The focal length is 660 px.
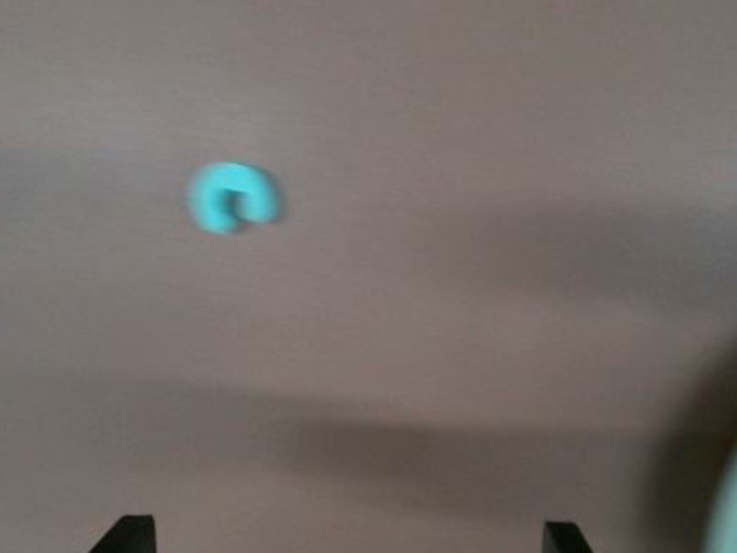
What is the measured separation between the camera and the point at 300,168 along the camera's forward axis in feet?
0.747

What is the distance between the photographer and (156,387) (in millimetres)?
241

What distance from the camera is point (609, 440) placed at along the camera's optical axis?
8.98 inches

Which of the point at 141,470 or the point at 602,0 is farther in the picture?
the point at 141,470

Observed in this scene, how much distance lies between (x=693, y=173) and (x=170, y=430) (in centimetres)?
20.5

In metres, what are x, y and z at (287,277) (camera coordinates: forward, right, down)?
(0.232, -0.028, 0.001)

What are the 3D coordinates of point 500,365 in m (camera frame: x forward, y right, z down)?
(0.229, 0.047, 0.031)

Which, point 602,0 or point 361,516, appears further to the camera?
point 361,516

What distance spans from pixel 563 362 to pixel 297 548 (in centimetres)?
12.1

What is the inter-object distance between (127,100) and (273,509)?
155 mm

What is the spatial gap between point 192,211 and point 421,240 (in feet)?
0.264

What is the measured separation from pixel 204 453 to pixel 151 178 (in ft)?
0.331

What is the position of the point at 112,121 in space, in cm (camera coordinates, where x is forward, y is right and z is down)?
(23.2, -8.8, -5.3)

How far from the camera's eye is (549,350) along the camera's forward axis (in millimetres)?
227

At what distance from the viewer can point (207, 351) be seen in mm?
238

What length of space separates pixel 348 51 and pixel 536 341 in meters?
0.117

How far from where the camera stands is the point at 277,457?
0.240 m

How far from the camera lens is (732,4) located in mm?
209

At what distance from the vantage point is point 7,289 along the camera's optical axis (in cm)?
24.2

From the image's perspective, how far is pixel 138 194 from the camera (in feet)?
0.767
